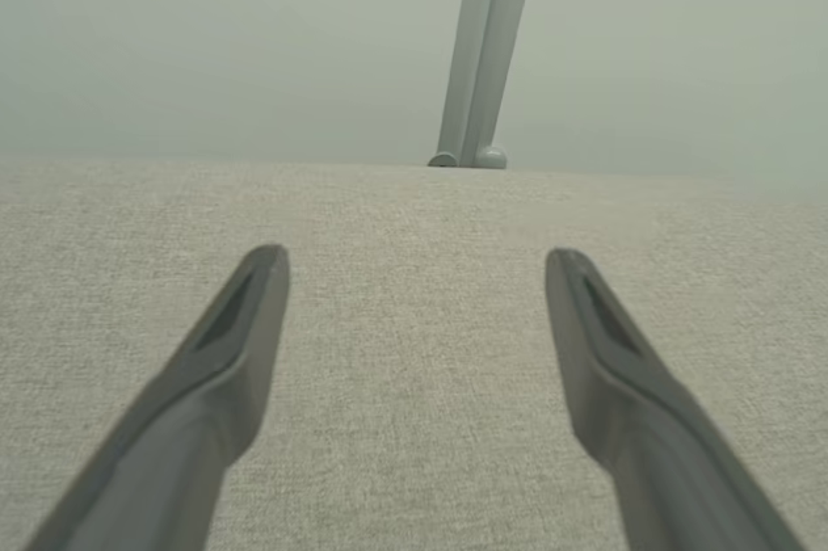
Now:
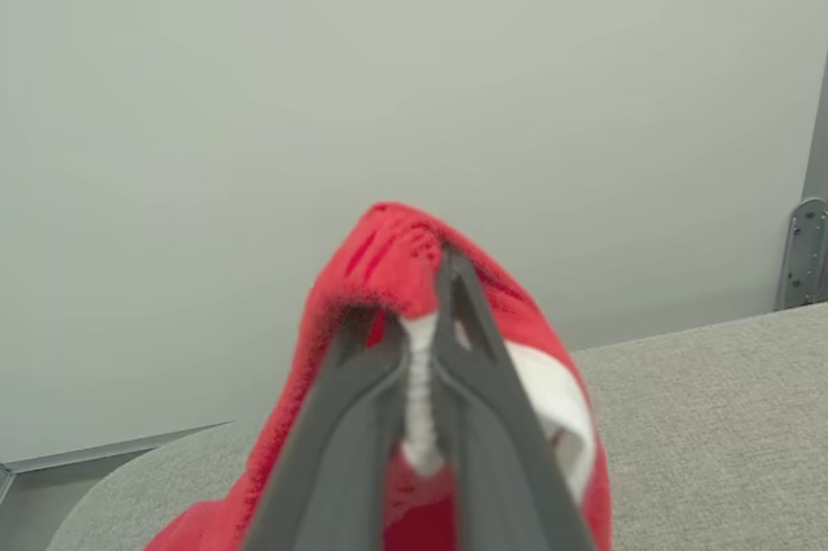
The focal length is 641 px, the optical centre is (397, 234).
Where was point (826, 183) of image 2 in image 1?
[458, 144]
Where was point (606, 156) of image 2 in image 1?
[265, 63]
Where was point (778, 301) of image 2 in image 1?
hidden
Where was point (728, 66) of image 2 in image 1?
[376, 6]
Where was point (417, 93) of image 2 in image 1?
out of view
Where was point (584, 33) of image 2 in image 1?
out of view
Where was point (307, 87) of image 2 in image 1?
out of view
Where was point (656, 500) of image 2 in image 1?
[80, 208]
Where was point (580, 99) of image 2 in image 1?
out of view
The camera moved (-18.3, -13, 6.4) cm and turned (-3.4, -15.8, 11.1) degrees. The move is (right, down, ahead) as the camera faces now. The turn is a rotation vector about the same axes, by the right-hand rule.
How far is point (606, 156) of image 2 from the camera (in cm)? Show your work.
Match in image 1: (265, 63)
Lens distortion: small
With the camera's turn undone = (265, 63) rotated by (3.4, 15.8, -11.1) degrees = (408, 38)
Shift in x = 408 − 606 = -198 px
Pixels from centre = 408 − 397 = 11 px
Depth = (focal length × move right − pixels from centre × move ahead) / shift = (641 × (-18.3) − 11 × 6.4) / (-198) = (-11730.3 − 70.4) / (-198) = -11800.7 / (-198) = 59.6 cm
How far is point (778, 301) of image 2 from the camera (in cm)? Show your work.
Match in image 1: hidden, so can't triangulate
Depth by eye ≈ 70.1 cm
